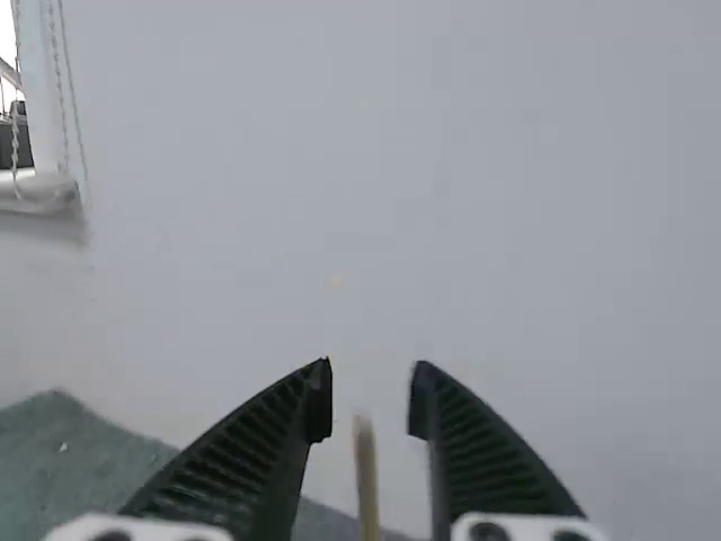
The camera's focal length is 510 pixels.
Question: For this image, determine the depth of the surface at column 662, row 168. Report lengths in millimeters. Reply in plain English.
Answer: The surface at column 662, row 168 is at a depth of 280 mm.

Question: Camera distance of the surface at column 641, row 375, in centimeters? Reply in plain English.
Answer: In camera coordinates, the surface at column 641, row 375 has a depth of 32.5 cm.

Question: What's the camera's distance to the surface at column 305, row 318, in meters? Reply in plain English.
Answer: From where the picture was taken, the surface at column 305, row 318 is about 0.429 m away.

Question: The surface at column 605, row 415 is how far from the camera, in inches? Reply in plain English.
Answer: Along the camera's viewing axis, the surface at column 605, row 415 is 13.5 in out.

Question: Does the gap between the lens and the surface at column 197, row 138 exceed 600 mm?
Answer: nope

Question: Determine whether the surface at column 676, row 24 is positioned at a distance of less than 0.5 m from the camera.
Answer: yep

